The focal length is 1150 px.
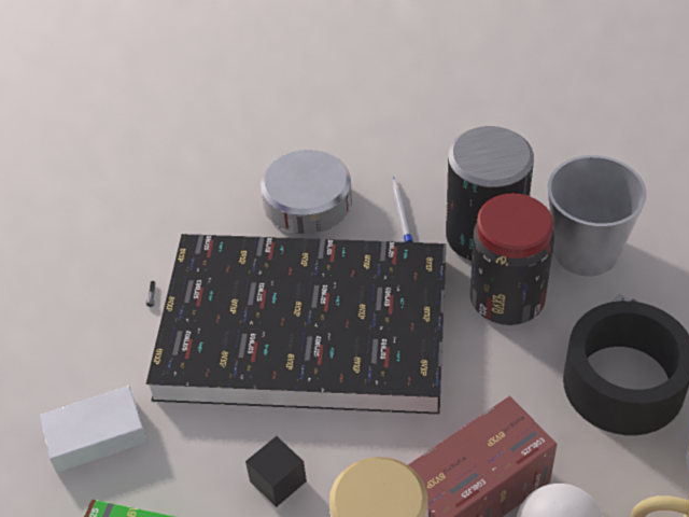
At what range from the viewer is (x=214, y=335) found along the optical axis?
38.43 inches

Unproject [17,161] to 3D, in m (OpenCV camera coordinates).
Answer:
(-0.327, -0.098, 1.161)

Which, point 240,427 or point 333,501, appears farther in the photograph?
point 240,427

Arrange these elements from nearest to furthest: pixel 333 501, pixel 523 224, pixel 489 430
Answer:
pixel 333 501, pixel 489 430, pixel 523 224

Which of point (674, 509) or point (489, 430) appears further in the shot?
point (489, 430)

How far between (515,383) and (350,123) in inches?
13.89

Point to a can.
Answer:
(482, 178)

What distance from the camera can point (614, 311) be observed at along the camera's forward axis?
3.102 ft

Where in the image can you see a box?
(487,464)

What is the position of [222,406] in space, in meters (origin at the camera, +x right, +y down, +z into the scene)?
(-0.102, 0.123, 0.961)

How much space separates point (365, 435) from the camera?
93.6 centimetres

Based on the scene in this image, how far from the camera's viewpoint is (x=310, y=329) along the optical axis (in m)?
0.976

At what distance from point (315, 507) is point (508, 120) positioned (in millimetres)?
473

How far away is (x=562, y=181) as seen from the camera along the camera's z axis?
1.020 m

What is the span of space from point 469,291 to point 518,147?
13.7cm

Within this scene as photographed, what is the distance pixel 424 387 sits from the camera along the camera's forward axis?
932 millimetres

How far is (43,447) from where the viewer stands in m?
0.943

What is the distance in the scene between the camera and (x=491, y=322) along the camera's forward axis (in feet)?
3.293

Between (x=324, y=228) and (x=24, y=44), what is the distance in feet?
1.459
